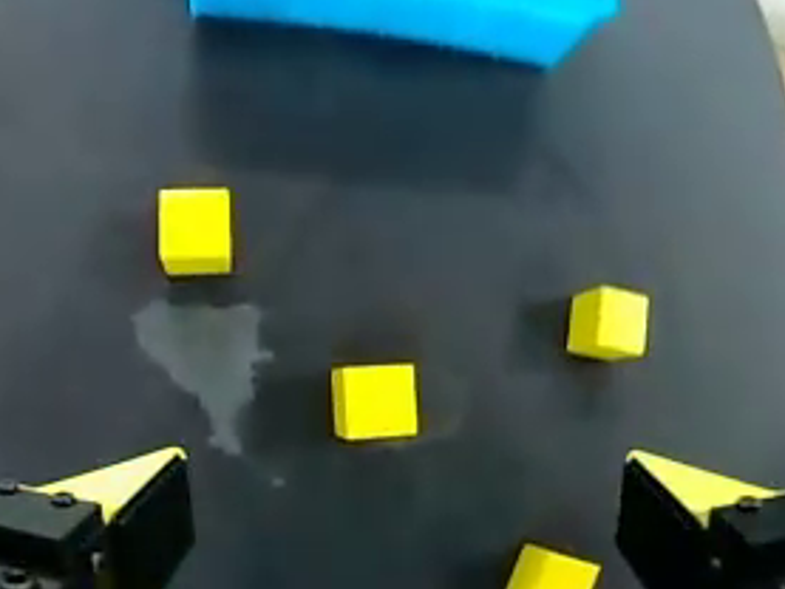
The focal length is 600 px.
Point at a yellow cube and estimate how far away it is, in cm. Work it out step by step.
Position in the image: (372, 395)
Endpoints: (335, 405), (415, 399)
Size in the image = √((415 − 335)² + (405 − 399)²) = 80 px
Actual size ≈ 3.3 cm
Depth = focal length × actual size ÷ size in the image = 600 × 3.3 ÷ 80 = 24.8 cm
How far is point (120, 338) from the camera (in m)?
0.244
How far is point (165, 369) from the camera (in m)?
0.246
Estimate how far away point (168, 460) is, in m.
0.095
